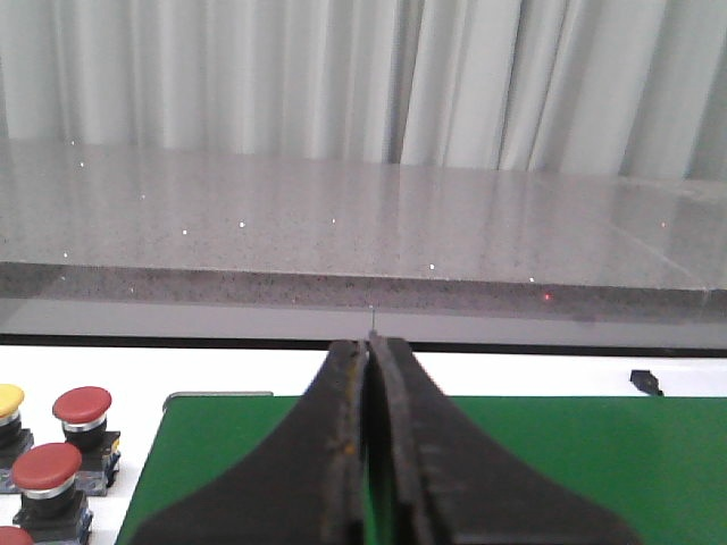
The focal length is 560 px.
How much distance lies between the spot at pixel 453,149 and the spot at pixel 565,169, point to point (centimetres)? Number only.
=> 27.3
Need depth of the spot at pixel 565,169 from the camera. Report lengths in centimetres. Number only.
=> 128.0
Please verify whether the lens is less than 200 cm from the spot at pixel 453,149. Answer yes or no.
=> yes
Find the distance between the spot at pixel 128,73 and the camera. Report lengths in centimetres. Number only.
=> 112.1
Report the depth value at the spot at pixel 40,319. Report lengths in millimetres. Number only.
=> 597
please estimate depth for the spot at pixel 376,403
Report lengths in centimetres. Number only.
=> 10.6
